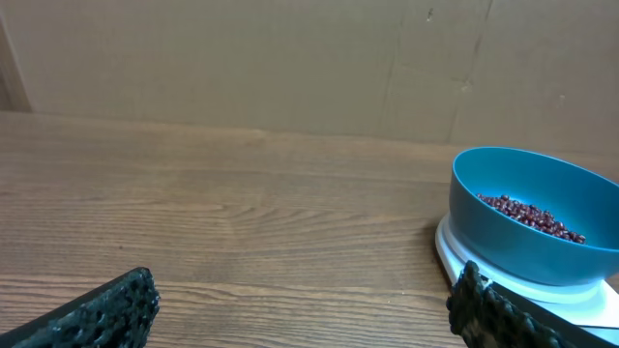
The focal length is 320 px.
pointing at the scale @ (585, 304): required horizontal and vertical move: Right 24.5 cm, down 15.3 cm.
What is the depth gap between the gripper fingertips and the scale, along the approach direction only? 12.8 cm.
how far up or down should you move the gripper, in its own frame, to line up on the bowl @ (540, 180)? Down 9.3 cm.
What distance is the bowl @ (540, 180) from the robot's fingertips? 37.9 cm.
